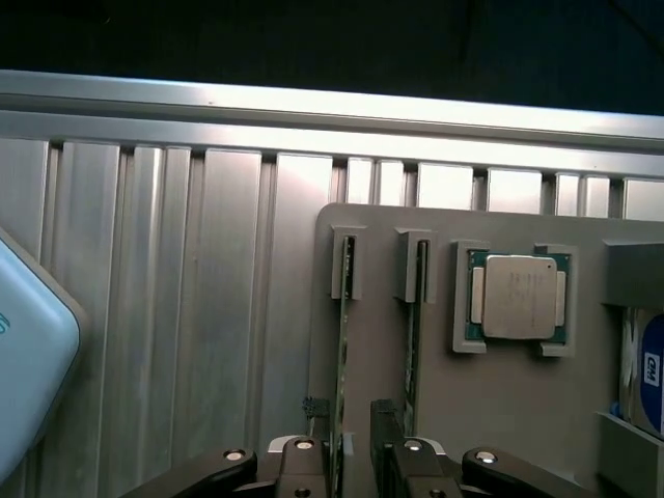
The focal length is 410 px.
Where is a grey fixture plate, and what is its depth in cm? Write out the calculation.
Pixel: (520, 402)
Opposite edges: (310, 347), (619, 364)
Apparent size = √((619 - 310)² + (364 - 347)²) = 309 px
Actual size ≈ 17.1 cm
Distance from the camera = focal length × actual size / apparent size = 410 × 17.1 / 309 = 22.7 cm
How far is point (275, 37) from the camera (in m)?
1.08
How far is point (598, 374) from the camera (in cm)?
22.3
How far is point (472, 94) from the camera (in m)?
1.09
